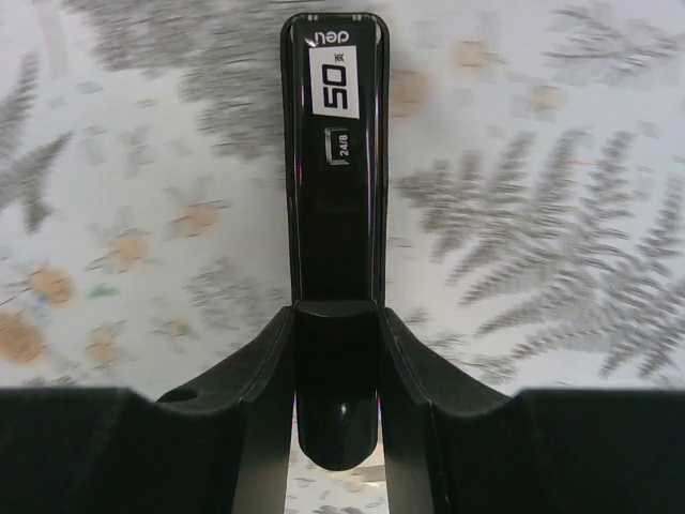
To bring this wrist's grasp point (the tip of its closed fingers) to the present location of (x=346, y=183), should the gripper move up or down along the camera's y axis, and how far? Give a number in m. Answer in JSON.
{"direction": "up", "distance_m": 0.043}

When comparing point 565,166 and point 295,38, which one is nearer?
point 295,38

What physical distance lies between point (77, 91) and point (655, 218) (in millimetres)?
233

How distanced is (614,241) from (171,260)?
18.9cm

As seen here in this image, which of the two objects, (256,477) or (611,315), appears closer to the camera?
(256,477)

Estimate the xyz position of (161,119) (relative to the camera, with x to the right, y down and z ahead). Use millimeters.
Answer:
(-69, -54, 159)

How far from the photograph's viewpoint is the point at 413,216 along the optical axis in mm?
172

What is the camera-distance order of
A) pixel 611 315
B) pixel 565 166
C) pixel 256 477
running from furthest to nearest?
pixel 611 315, pixel 565 166, pixel 256 477

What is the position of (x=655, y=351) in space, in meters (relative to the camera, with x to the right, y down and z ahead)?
(0.147, 0.042, 0.195)

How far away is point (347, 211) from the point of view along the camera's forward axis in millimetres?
133

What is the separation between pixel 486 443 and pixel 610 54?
6.38 inches

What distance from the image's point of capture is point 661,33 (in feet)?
0.474

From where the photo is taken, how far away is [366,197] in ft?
0.435

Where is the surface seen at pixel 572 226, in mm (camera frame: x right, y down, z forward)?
(95, -15, 172)

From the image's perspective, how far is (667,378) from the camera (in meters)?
0.201

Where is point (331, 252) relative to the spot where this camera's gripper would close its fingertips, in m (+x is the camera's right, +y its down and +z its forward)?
(-0.002, -0.022, -0.012)

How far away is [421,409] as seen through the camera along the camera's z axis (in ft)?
0.203

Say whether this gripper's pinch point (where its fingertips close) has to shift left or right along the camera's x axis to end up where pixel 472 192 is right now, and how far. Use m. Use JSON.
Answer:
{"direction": "right", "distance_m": 0.053}

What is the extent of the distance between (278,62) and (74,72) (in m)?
0.076

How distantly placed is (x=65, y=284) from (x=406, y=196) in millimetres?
156

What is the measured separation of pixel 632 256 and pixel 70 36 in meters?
0.235

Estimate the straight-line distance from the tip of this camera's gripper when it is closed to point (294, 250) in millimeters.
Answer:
29

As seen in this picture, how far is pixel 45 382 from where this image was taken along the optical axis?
0.690 feet

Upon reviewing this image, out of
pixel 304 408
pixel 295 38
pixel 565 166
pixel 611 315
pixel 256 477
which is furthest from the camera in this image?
pixel 611 315

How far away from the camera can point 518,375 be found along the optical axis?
0.663 feet

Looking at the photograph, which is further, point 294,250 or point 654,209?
point 654,209

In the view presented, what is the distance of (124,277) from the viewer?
186 millimetres
